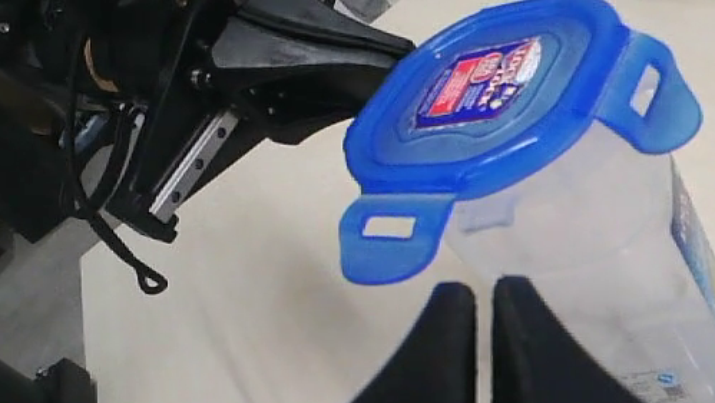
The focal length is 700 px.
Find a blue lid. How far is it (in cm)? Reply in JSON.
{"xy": [492, 98], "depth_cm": 19.4}
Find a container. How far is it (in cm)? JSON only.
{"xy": [517, 141], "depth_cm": 17.4}
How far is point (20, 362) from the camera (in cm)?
238.4
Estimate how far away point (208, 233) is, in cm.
63.2
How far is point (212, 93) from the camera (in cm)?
27.0
